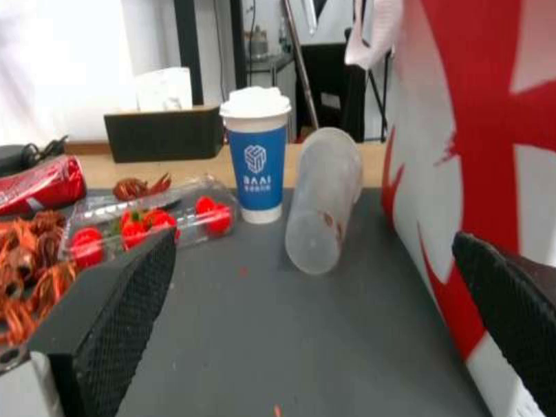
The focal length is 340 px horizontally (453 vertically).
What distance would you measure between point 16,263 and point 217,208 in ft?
0.69

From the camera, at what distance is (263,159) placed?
16.39 inches

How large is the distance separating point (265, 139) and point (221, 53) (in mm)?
889

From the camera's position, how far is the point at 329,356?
0.833 feet

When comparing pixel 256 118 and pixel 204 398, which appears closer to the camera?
pixel 204 398

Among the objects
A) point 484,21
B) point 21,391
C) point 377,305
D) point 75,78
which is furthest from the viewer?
point 75,78

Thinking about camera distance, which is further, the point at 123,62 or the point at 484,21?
the point at 123,62

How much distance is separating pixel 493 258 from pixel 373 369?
16.3 cm

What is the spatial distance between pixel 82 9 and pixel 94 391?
0.87 m

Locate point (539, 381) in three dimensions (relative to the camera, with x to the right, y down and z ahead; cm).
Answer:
(6.6, 3.3, 8.1)

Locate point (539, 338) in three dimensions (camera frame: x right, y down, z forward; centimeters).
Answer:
(6.5, 2.4, 8.0)

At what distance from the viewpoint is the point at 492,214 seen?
189mm

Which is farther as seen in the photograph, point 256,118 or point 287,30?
point 287,30

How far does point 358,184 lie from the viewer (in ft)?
1.37

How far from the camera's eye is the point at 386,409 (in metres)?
0.21

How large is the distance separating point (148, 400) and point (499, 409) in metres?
0.23

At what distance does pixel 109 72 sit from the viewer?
743 millimetres

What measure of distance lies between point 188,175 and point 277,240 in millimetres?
294

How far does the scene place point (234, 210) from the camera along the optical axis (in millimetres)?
422

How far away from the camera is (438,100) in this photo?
9.25 inches

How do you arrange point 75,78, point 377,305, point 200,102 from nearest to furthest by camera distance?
point 377,305 → point 75,78 → point 200,102

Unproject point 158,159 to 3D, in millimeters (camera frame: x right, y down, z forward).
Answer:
(-253, -76, 713)

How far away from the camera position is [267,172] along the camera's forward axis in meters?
0.42
